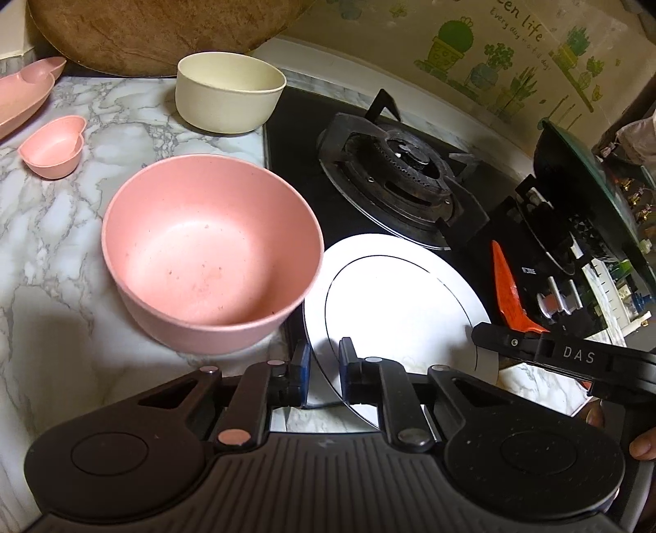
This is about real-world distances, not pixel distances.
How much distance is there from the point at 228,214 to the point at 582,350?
23.8cm

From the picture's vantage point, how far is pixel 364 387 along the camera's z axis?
0.104 m

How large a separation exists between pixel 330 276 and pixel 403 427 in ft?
0.416

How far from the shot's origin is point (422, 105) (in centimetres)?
52.0

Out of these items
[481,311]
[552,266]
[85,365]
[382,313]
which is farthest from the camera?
[552,266]

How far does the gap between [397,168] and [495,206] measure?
0.873ft

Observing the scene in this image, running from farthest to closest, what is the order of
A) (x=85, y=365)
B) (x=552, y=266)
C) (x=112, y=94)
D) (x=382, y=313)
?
(x=552, y=266), (x=112, y=94), (x=382, y=313), (x=85, y=365)

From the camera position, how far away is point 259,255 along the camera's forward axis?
0.192m

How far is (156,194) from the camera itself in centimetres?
14.9

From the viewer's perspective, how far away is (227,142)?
26.5 cm

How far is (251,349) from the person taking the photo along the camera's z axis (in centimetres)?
16.9

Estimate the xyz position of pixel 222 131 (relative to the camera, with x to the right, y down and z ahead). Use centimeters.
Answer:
(-9.7, -13.4, 25.8)

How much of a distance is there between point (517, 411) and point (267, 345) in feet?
0.464

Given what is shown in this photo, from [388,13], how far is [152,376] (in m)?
0.560

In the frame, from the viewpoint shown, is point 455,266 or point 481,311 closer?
point 481,311

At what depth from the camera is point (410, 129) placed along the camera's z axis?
0.449m

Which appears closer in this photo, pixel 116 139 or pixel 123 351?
pixel 123 351

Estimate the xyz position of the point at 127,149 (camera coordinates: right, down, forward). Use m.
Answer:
(-0.171, -0.107, 0.211)

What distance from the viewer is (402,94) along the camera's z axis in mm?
494

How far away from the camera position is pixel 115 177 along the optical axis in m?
0.192

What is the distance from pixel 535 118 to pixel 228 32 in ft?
2.327

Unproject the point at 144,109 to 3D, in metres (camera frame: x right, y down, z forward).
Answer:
(-0.189, -0.171, 0.247)

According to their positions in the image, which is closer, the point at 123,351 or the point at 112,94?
the point at 123,351
